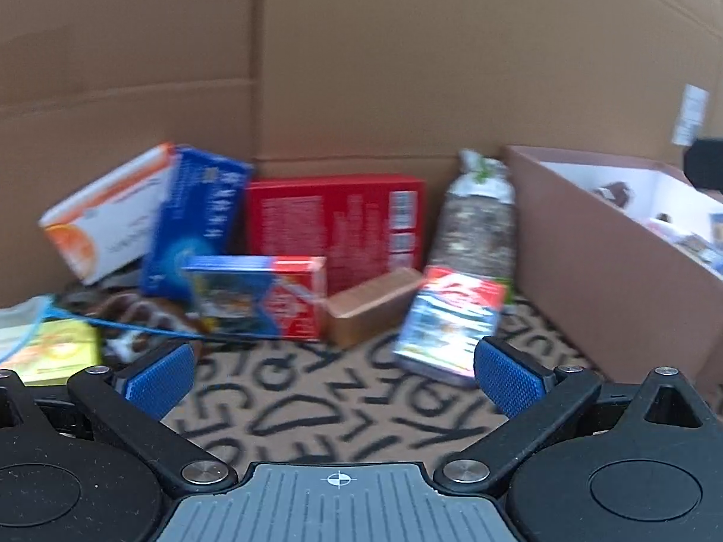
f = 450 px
Is the red box at (365, 223) to the right of the blue carton at (197, 215) or to the left of it, in the image? Return JSON.
Answer:
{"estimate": "right"}
Which way must the red box at (365, 223) move to reach the colourful card pack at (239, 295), left or right? Return JSON.
Answer:
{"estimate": "left"}
